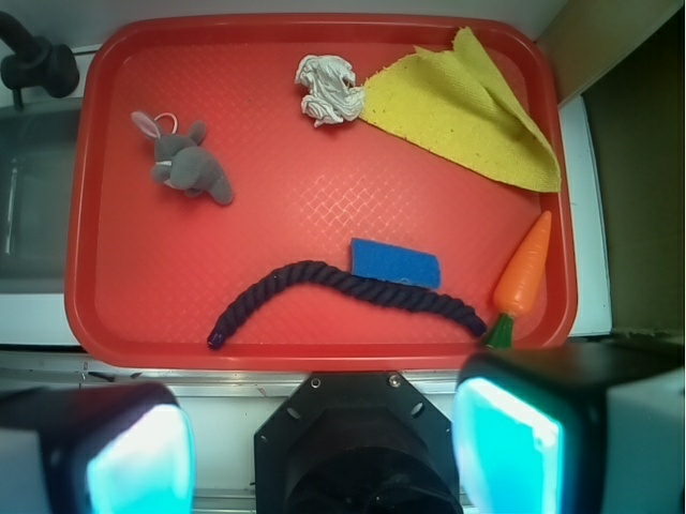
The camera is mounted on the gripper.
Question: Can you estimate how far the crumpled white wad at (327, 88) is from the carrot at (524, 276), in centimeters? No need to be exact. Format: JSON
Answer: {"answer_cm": 22}

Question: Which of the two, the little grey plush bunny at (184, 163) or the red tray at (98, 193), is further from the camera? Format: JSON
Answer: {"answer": "red tray"}

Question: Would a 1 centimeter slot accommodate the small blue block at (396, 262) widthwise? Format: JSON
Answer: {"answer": false}

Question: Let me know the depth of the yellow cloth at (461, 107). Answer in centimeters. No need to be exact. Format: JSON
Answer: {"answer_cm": 30}

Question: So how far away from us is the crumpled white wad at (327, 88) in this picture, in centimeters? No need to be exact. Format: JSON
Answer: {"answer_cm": 28}

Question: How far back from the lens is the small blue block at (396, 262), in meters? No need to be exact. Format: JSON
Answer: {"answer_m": 0.27}

